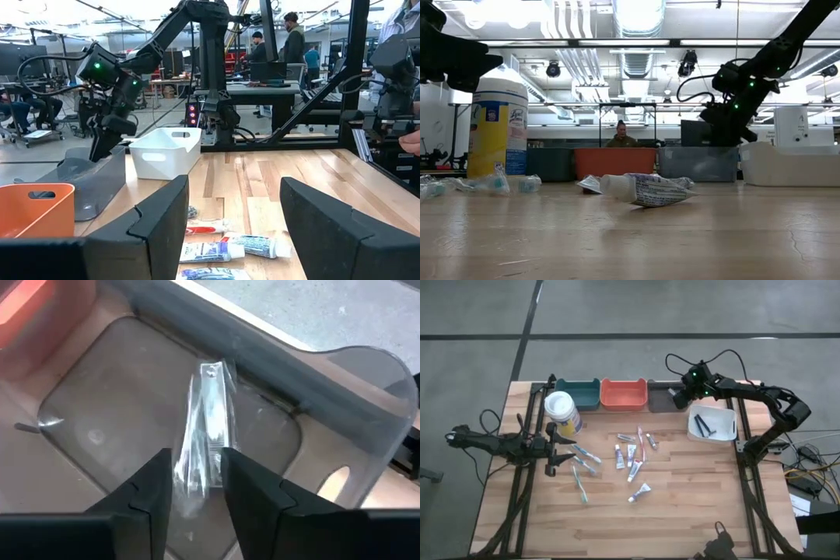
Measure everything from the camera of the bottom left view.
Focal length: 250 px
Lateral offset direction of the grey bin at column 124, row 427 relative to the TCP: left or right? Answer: Left.
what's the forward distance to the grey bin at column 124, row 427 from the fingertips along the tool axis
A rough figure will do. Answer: Approximately 8 cm.
